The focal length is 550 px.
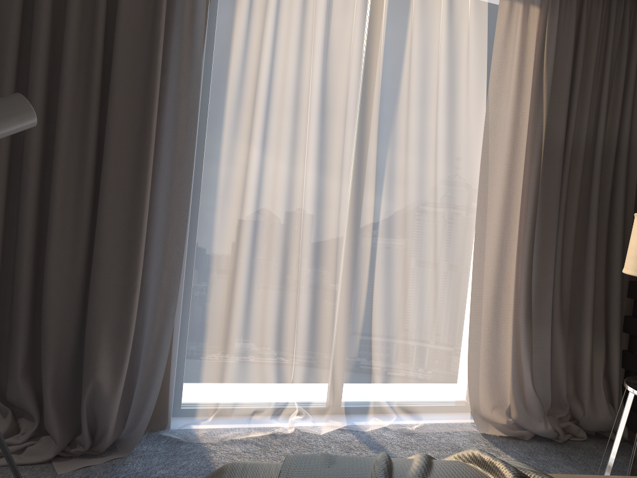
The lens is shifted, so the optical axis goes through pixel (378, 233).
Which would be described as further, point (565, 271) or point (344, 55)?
point (565, 271)

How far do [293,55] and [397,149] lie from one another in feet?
2.20

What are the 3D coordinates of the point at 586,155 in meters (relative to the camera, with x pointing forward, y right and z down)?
(3.15, 1.20, -0.45)

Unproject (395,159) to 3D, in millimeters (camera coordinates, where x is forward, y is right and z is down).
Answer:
(2774, 88, -375)

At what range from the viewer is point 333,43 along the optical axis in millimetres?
2609

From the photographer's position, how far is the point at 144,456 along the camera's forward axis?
2320 millimetres

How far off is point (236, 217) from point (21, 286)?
89cm

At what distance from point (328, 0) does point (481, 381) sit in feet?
6.98

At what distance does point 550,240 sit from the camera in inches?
118

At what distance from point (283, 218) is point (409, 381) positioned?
1109 mm

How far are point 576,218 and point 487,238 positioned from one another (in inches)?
21.3

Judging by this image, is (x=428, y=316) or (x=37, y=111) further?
(x=428, y=316)

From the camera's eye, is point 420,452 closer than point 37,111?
No

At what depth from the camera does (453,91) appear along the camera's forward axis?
2.86 m

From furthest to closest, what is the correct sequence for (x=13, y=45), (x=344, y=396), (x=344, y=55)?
(x=344, y=396) → (x=344, y=55) → (x=13, y=45)

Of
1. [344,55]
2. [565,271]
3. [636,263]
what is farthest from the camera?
[565,271]

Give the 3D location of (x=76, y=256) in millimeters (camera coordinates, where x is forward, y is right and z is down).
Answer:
(2259, -1246, 96)

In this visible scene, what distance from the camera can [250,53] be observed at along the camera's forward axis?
2.49 metres

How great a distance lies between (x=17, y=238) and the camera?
2213mm

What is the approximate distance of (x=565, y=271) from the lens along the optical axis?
10.0ft

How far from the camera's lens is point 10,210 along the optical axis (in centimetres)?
225

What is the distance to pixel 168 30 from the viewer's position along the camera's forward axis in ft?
7.94

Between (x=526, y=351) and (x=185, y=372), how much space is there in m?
1.72
